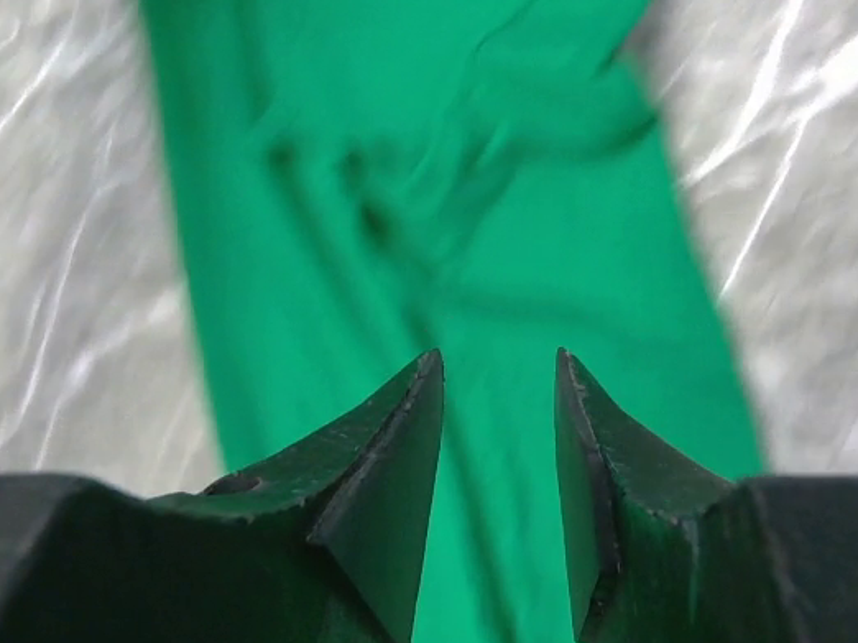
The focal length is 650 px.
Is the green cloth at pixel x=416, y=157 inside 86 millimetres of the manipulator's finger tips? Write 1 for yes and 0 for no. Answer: 0
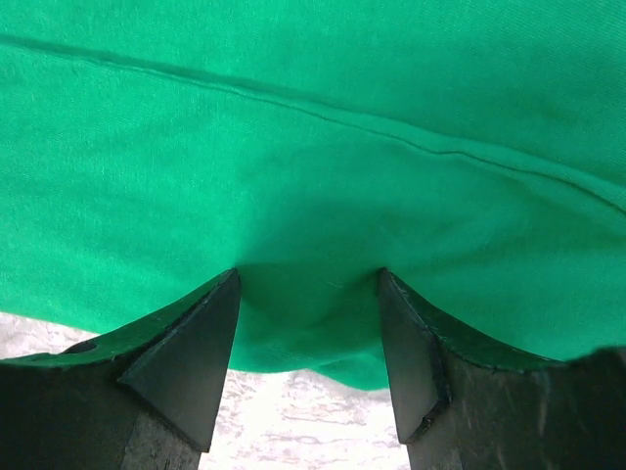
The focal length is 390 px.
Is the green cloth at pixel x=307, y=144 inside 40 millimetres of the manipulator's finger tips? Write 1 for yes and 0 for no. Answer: 0
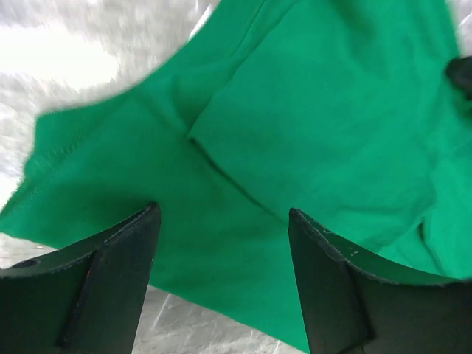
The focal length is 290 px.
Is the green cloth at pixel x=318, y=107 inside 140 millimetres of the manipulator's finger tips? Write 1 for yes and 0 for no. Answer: 1
